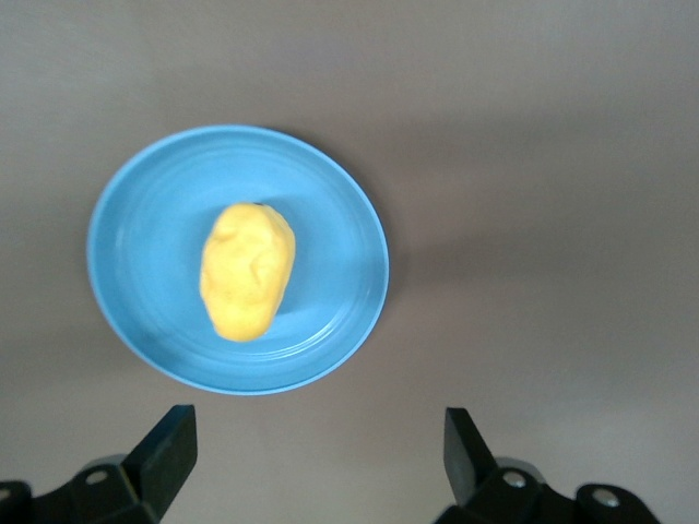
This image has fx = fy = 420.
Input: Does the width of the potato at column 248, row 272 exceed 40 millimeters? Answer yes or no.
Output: yes
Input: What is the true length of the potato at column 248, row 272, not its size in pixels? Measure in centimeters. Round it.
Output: 9
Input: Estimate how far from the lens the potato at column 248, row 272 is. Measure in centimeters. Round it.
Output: 25
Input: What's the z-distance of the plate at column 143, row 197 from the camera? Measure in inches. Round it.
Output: 11
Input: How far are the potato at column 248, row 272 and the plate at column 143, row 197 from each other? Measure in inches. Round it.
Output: 4
